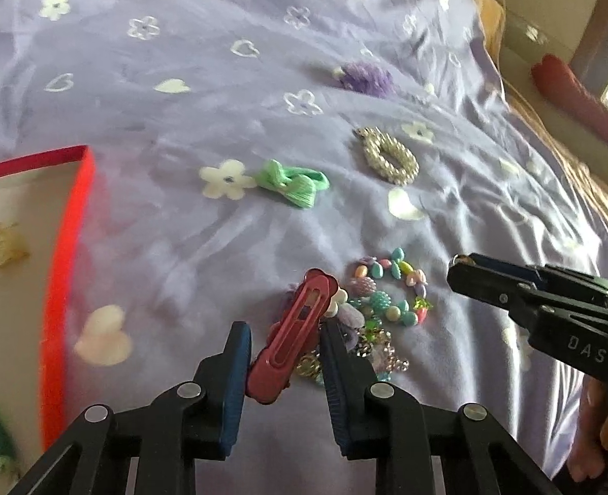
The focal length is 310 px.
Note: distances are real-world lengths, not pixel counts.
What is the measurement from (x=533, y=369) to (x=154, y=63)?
48.5 cm

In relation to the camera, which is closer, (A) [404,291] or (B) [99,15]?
(A) [404,291]

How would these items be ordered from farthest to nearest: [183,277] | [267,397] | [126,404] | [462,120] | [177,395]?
[462,120]
[183,277]
[126,404]
[267,397]
[177,395]

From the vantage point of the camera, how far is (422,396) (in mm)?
157

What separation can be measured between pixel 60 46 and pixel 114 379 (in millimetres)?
411

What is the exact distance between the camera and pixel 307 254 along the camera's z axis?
0.685ft

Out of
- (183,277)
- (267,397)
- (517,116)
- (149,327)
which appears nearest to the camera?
(267,397)

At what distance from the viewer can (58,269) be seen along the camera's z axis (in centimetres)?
13.8

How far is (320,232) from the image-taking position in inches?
8.76

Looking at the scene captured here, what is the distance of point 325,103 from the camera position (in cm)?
32.9

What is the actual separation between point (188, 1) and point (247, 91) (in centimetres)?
21.6

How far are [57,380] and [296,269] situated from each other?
160mm

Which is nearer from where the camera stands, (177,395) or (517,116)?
(177,395)

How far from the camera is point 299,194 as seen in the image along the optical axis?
0.22 m

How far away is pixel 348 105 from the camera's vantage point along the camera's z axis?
343 mm

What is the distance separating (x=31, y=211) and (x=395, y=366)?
28.7cm

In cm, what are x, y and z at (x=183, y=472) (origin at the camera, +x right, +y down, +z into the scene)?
(-2.5, 4.8, 5.0)

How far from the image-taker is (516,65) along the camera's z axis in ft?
3.03

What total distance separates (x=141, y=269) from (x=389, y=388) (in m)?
0.16

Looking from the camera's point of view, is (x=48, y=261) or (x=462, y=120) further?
(x=462, y=120)

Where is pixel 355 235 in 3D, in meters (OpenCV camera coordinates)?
(0.038, -0.009, 0.229)

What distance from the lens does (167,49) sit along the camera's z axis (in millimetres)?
318

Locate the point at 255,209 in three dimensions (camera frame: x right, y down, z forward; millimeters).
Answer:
(-34, -27, 220)
